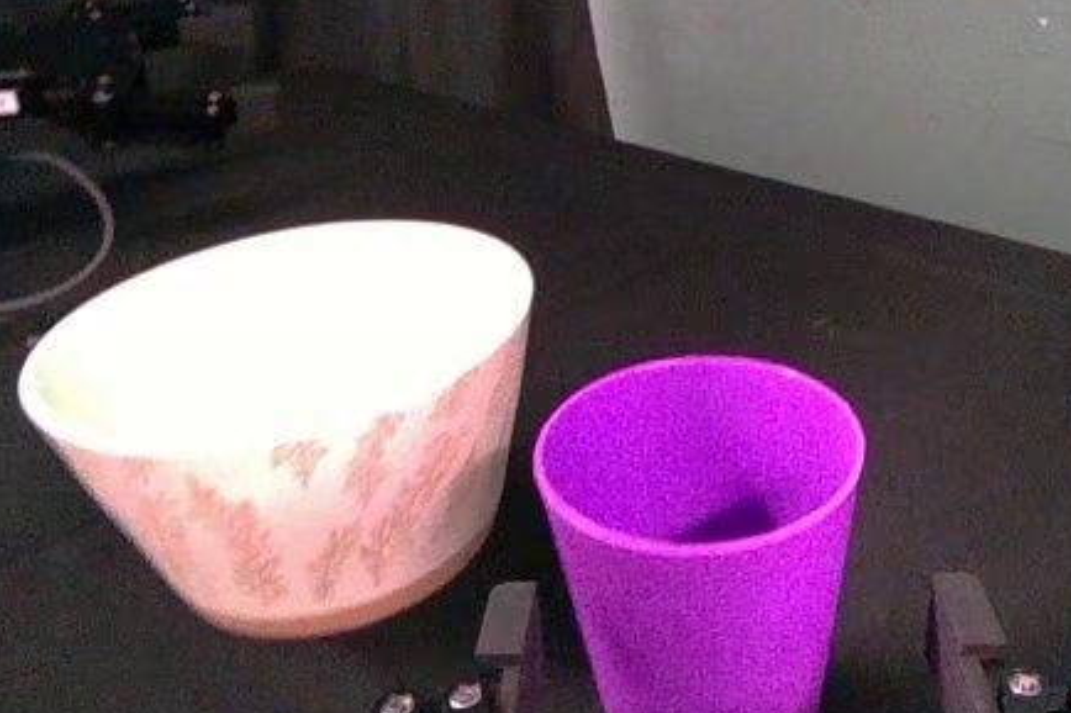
Q: Jaw opening for the bowl (centimeters)?
A: A gripper closing on the bowl needs an opening of about 10.6cm.
